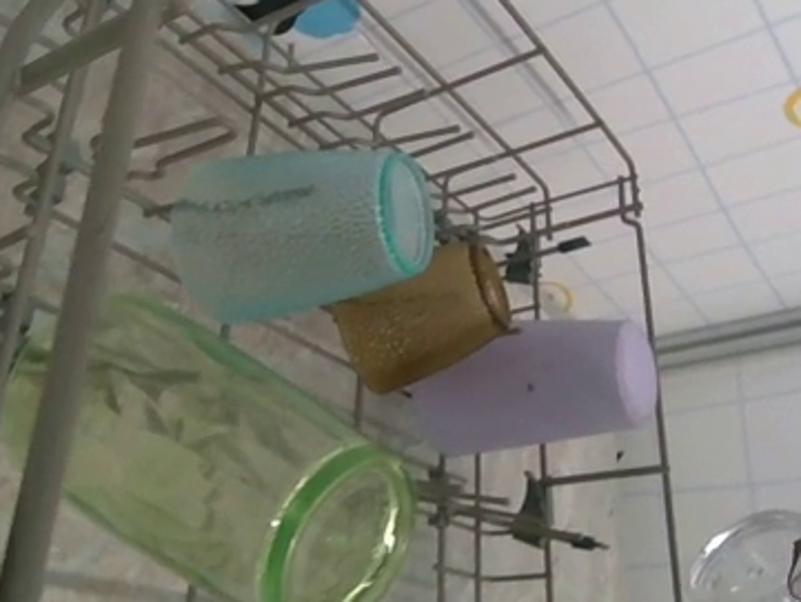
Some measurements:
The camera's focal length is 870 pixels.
**Question:** Tell me how wide the lavender tumbler seen at [553, 383] is. I need it in centimeters.
**Answer:** 7.0 centimetres

**Question:** The length of the lavender tumbler seen at [553, 383] is what, in centimeters?
**Answer:** 14.3 centimetres

**Question:** Could you estimate how far the lavender tumbler seen at [553, 383] is from the camera, in centimeters?
**Answer:** 48.7 centimetres

